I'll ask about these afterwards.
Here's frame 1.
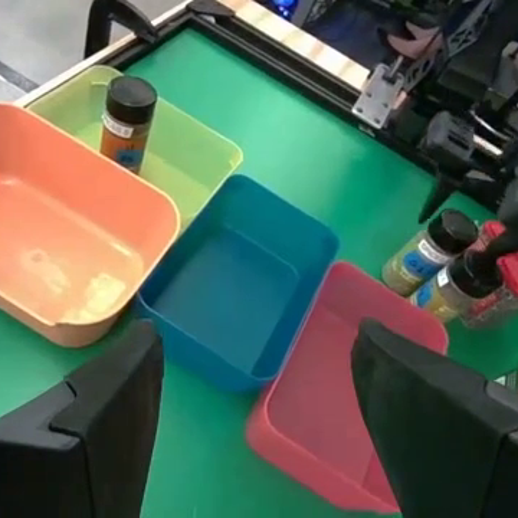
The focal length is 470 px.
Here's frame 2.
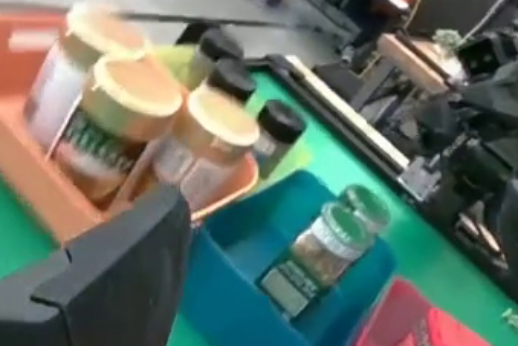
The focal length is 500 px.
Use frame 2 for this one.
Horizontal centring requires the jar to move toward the right.
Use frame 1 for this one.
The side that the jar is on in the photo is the right.
